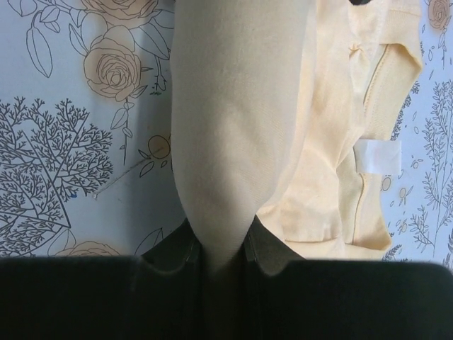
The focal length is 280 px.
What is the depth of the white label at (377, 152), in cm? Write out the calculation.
Physical size ~ 2.5 cm
Opposite edges: (377, 140), (377, 173)
Apparent size = 173 - 140 = 33 px
Distance from the camera = focal length * physical size / apparent size = 280 * 2.5 / 33 = 21.2 cm
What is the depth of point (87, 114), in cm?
13.2
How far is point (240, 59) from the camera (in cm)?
9.9
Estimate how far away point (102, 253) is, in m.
0.146
